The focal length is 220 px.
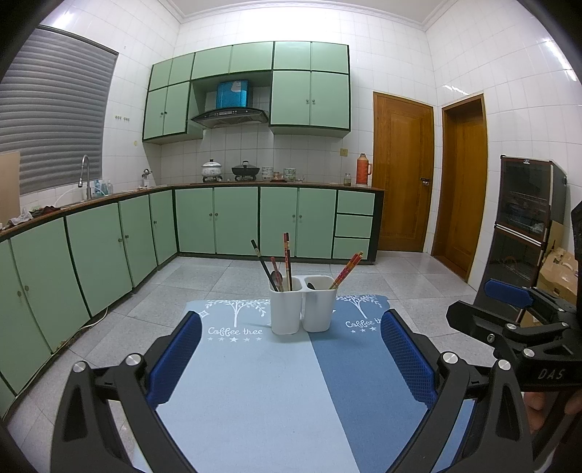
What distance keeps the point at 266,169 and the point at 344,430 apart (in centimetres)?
216.3

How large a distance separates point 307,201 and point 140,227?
4.977ft

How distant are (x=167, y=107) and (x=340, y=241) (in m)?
2.409

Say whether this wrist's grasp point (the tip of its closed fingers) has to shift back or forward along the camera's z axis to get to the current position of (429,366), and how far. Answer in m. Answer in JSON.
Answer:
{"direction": "back", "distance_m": 0.065}

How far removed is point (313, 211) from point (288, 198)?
0.258 metres

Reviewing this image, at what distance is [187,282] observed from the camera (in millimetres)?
1733

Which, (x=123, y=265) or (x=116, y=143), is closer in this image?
(x=123, y=265)

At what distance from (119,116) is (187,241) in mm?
1622

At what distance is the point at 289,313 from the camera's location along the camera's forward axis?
0.473 metres

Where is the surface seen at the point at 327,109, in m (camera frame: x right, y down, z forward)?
(0.356, -1.327, 1.832)

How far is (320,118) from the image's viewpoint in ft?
6.134

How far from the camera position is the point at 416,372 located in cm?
7.2

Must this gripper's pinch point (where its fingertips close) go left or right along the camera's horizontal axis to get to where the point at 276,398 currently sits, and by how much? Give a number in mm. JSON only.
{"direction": "left", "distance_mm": 25}

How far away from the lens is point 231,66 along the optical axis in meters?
1.690

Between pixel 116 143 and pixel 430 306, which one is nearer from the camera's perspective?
pixel 430 306

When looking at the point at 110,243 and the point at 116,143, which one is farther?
the point at 116,143

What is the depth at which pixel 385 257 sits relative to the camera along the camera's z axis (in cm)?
245.9

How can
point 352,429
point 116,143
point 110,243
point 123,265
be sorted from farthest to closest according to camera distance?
1. point 116,143
2. point 123,265
3. point 110,243
4. point 352,429

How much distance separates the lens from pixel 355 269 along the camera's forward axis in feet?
6.920

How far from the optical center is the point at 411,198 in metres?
2.501

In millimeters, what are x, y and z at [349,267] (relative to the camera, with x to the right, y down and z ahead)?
(120, 41, 442)

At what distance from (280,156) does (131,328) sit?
224.1cm

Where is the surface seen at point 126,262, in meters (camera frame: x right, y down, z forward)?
(-1.246, 0.119, 1.360)

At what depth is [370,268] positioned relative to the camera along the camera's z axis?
214.8 centimetres

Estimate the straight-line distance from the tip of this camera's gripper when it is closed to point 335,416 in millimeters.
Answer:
298

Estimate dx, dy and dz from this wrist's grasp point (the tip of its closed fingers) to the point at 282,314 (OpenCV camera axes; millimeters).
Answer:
(-17, 113, 343)

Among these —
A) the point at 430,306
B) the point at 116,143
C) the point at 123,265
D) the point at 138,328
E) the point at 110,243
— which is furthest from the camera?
the point at 116,143
